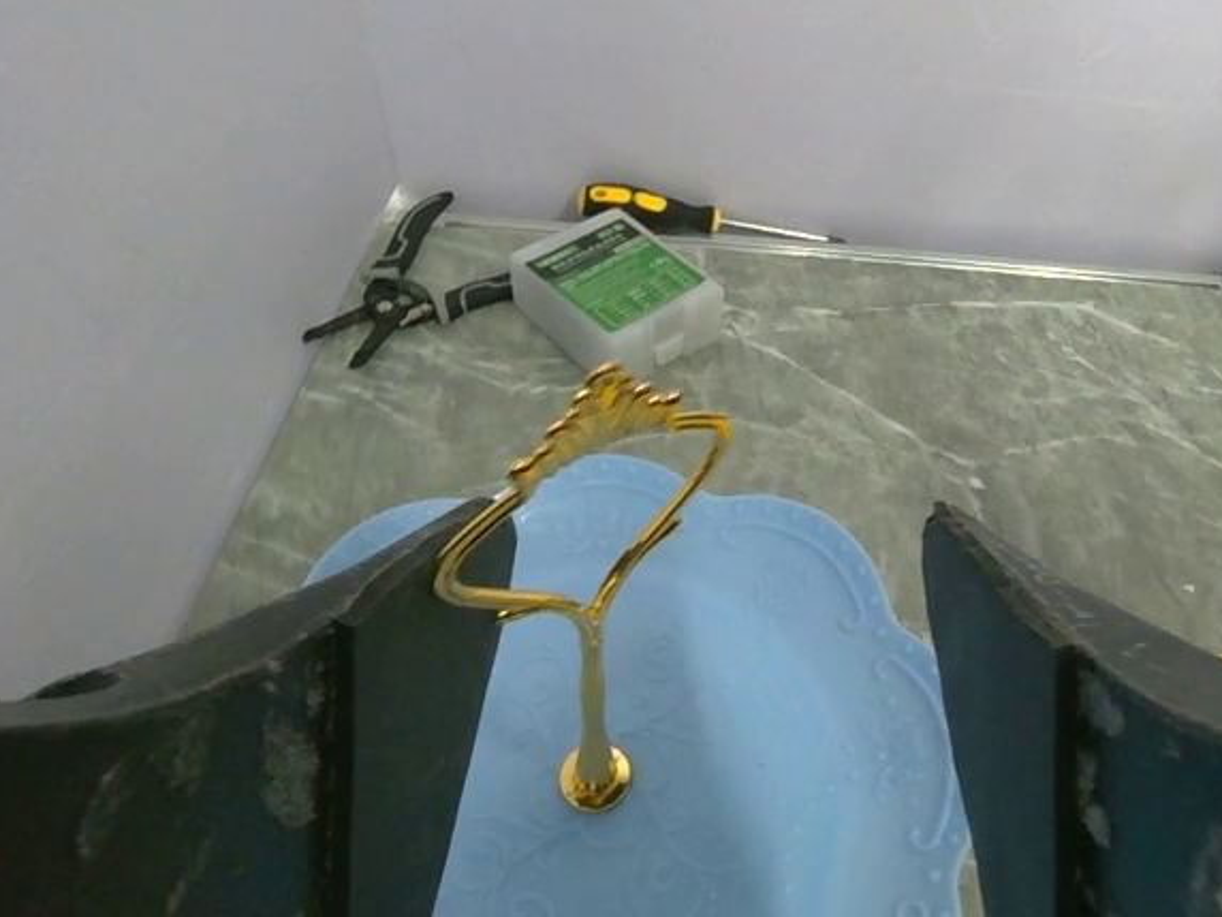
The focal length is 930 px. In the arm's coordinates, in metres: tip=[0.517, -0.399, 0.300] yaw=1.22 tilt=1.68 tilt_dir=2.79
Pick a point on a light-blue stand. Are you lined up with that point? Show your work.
Light-blue stand: pixel (797, 672)
Going straight down, the gripper lands at: (707, 722)
Error right in the image ≈ 0.020 m
Error up in the image ≈ 0.013 m
Image right, in the arm's axes = (cos(yaw), sin(yaw)) = (cos(1.22), sin(1.22)) = (0.344, 0.939)
Image up, in the arm's axes = (-sin(yaw), cos(yaw)) = (-0.939, 0.344)
Move = error right × image right + error up × image up = 0.020 × (0.344, 0.939) + 0.013 × (-0.939, 0.344) = (-0.005, 0.023) m
Target = tip + move = (0.517, -0.399) + (-0.005, 0.023) = (0.512, -0.376) m
Length of the move = √((-0.005)² + 0.023²) = 0.024 m
Lined up (within 0.02 m)? 0.024 ≥ 0.02, so no
